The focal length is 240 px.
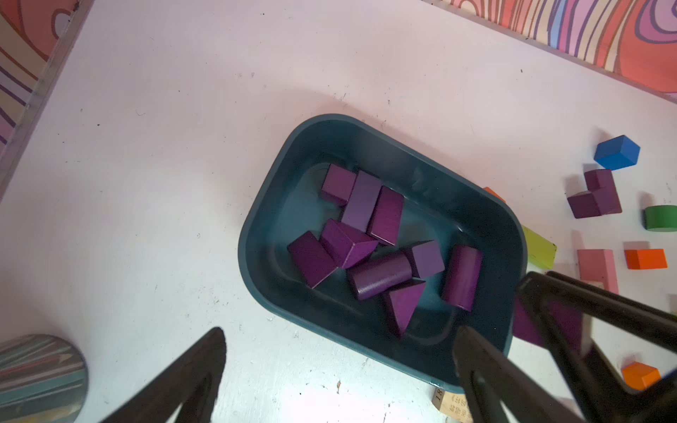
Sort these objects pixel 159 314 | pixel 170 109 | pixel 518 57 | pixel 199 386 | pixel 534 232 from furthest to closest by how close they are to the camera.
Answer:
pixel 518 57
pixel 534 232
pixel 170 109
pixel 159 314
pixel 199 386

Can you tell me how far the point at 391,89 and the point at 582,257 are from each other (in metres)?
0.32

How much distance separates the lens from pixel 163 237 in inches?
8.82

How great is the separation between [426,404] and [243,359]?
191 millimetres

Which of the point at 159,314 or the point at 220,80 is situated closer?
the point at 159,314

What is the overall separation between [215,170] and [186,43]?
13.9 centimetres

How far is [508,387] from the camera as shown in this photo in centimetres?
6.7

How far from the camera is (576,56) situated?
1.343 feet

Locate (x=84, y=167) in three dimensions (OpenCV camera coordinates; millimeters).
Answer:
(-238, -35, 221)

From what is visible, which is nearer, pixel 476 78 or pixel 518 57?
pixel 476 78

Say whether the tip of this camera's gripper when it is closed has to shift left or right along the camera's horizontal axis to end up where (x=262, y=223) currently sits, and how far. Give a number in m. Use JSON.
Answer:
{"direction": "left", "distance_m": 0.068}

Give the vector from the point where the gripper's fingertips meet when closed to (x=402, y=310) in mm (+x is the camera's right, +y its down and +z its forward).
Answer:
(59, 41, 129)

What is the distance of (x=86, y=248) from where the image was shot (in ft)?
0.69

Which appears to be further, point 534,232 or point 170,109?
point 534,232

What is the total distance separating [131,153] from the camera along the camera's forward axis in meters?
0.23

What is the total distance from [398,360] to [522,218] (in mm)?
249

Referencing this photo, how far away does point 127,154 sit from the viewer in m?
0.23

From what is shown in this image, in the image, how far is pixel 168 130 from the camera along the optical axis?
241mm

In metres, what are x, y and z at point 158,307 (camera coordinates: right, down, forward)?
(-0.164, 0.085, 0.214)

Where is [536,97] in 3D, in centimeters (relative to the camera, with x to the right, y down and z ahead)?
(29.1, -15.2, 35.0)

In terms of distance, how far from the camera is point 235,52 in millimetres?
268

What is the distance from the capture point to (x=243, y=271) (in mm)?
172

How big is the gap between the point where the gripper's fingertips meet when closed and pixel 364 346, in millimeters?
98

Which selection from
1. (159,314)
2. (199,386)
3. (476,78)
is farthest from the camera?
(476,78)

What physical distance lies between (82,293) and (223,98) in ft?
0.70

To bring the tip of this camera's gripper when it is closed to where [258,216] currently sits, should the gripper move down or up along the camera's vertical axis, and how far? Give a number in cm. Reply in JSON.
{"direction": "up", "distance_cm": 4.3}

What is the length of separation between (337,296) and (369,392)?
0.307 ft
